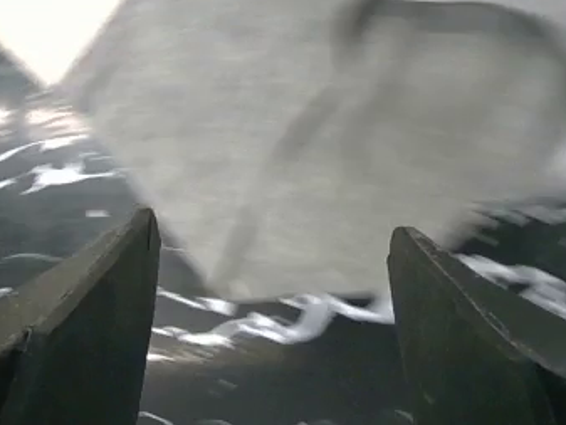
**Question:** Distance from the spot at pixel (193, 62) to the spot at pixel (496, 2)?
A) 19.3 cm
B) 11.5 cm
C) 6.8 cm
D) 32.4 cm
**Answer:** B

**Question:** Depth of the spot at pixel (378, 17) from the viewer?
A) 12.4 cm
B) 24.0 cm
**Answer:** B

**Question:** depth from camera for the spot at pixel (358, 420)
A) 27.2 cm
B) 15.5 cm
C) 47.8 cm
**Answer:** A

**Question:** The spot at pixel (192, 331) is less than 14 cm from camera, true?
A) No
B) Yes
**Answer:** A

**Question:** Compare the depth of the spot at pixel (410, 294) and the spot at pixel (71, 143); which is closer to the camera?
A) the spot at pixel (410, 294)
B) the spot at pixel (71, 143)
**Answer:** A

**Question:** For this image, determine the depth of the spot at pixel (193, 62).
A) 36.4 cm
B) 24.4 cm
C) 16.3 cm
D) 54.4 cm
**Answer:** B

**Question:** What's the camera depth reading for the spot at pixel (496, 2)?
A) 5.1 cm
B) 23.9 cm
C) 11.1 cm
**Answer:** B

